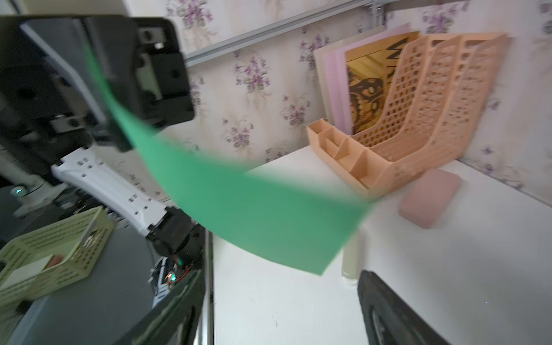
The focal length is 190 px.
Prompt: Does pixel (x=235, y=44) lie beyond 300 mm of the camera?
a) No
b) Yes
Response: b

Prompt: How far does the camera sit from pixel (x=471, y=28)?
a) 453 mm
b) 256 mm
c) 144 mm
Response: a

Prompt: Determine whether pixel (x=185, y=320) or pixel (x=48, y=295) is closer to the camera.
a) pixel (x=48, y=295)
b) pixel (x=185, y=320)
Response: b

Prompt: which is nearer, pixel (x=330, y=151) or pixel (x=499, y=104)
a) pixel (x=330, y=151)
b) pixel (x=499, y=104)
Response: b

Prompt: What depth does the camera see pixel (x=239, y=108) at?
a) 687 mm
b) 1469 mm
Response: a

Prompt: Straight-line distance, pixel (x=239, y=108) to pixel (x=185, y=320)?
a) 75 mm
b) 324 mm
c) 673 mm
d) 156 mm
Response: c

Prompt: Any idea how far pixel (x=330, y=151) is from pixel (x=499, y=104)?
a) 141 mm
b) 238 mm
c) 401 mm
Response: c

Prompt: What is the true 3D distance from pixel (x=471, y=28) to pixel (x=48, y=295)?
a) 656 mm
b) 1262 mm
c) 2426 mm
Response: b

